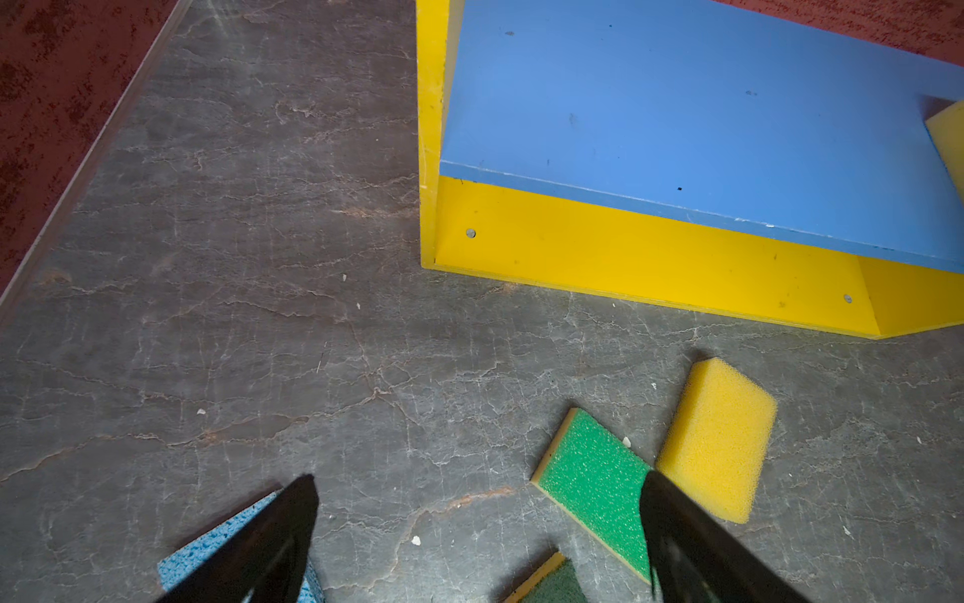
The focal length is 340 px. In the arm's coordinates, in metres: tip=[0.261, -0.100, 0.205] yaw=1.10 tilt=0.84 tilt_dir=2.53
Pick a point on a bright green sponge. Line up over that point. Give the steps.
Bright green sponge: at (590, 474)
Spot straight below the gripper: (440, 454)
Error right in the picture ≈ 0.118 m
Error up in the picture ≈ -0.013 m
Picture right, in the arm's axes = (cos(yaw), sin(yaw)) = (cos(1.10), sin(1.10)) = (0.454, 0.891)
Picture up, in the arm's axes = (-sin(yaw), cos(yaw)) = (-0.891, 0.454)
Move = error right * picture right + error up * picture up = 0.118 * (0.454, 0.891) + (-0.013) * (-0.891, 0.454) = (0.065, 0.099) m
Target = tip + move = (0.261, -0.100) + (0.065, 0.099) = (0.326, -0.001) m
Distance to move = sqrt(0.065^2 + 0.099^2) = 0.118 m
Lined up before moving (within 0.02 m)? 0.118 >= 0.02, so no
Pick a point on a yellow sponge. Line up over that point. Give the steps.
Yellow sponge: at (714, 448)
Spot straight below the gripper: (440, 454)
Error right in the picture ≈ 0.228 m
Error up in the picture ≈ 0.004 m
Picture right, in the arm's axes = (cos(yaw), sin(yaw)) = (cos(1.10), sin(1.10)) = (0.454, 0.891)
Picture up, in the arm's axes = (-sin(yaw), cos(yaw)) = (-0.891, 0.454)
Move = error right * picture right + error up * picture up = 0.228 * (0.454, 0.891) + 0.004 * (-0.891, 0.454) = (0.100, 0.205) m
Target = tip + move = (0.261, -0.100) + (0.100, 0.205) = (0.361, 0.105) m
Distance to move = sqrt(0.100^2 + 0.205^2) = 0.228 m
Lined up before moving (within 0.02 m)? 0.228 >= 0.02, so no
